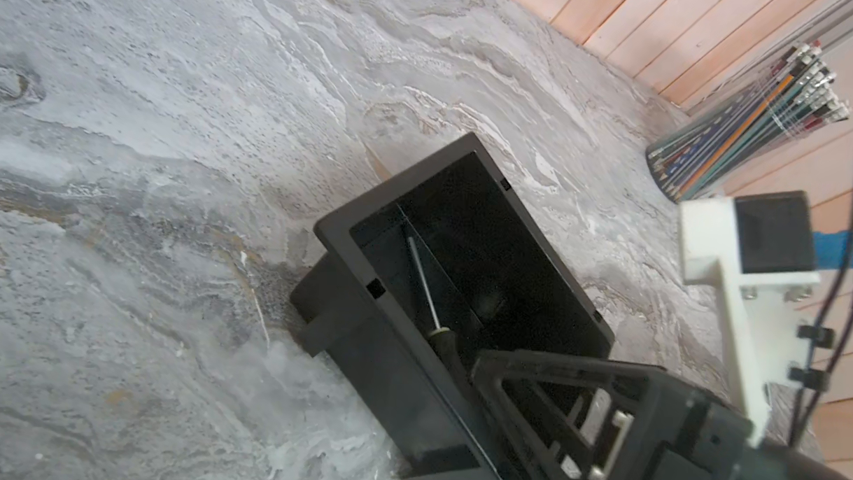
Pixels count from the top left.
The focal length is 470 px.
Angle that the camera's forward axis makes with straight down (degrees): 43
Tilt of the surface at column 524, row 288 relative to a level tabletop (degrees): 89
